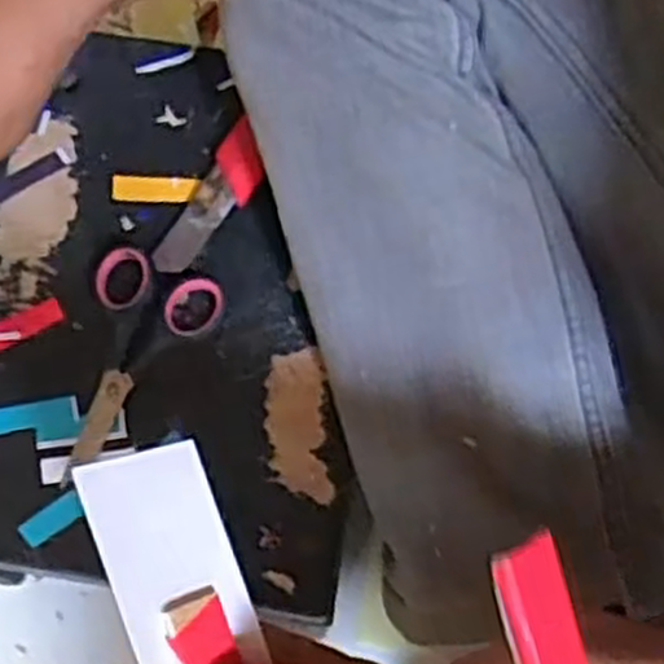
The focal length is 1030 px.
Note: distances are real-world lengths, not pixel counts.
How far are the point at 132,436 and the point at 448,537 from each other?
0.489 ft

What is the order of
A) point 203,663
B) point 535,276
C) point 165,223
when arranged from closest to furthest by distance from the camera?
point 203,663 < point 535,276 < point 165,223

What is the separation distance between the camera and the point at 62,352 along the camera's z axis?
475mm

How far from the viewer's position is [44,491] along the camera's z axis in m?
0.454

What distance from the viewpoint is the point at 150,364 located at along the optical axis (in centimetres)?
47.2

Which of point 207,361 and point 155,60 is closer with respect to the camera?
point 207,361

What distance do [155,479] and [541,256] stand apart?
0.217 meters

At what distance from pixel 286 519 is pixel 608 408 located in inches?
5.87

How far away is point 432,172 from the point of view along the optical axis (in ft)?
1.425

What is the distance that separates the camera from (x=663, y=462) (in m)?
0.552

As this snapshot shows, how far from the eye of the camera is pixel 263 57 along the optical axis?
44.2 cm

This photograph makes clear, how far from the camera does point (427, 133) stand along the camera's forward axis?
1.417 ft

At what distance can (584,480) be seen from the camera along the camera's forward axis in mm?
449

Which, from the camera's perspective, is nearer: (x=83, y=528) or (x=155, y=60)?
(x=83, y=528)

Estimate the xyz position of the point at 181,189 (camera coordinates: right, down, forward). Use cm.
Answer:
(-7.4, -7.0, 50.9)

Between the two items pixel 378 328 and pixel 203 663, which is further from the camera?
pixel 378 328

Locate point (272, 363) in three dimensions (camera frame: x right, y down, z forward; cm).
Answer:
(-2.8, 1.5, 48.1)

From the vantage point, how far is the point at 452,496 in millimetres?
451

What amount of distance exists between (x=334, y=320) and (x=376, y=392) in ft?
0.125

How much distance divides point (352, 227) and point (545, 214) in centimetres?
8.0

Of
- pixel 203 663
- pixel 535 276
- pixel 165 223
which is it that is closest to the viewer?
pixel 203 663

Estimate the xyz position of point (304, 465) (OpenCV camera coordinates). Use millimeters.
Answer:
(-12, 61, 464)

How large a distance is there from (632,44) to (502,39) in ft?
0.210
